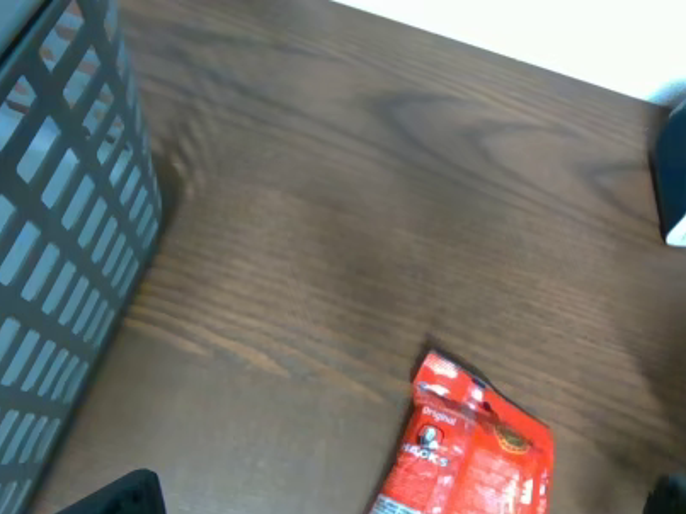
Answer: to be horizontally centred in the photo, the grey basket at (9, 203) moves right.
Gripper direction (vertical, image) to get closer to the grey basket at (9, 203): up.
